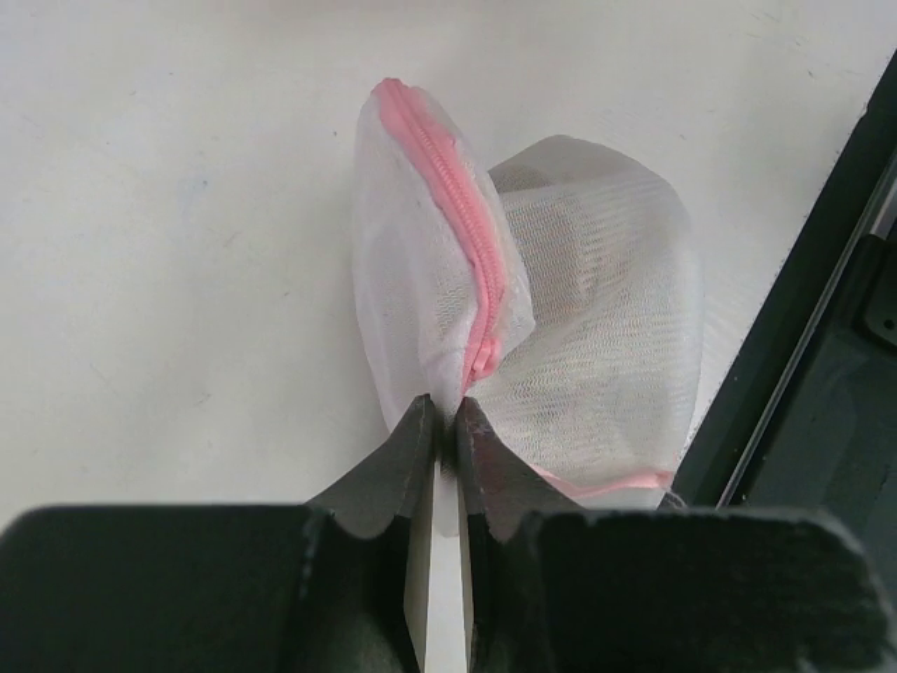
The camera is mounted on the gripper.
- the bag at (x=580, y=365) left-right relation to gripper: Right.
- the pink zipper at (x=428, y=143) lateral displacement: 0.004 metres to the left.
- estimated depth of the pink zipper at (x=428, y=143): 0.128 metres.
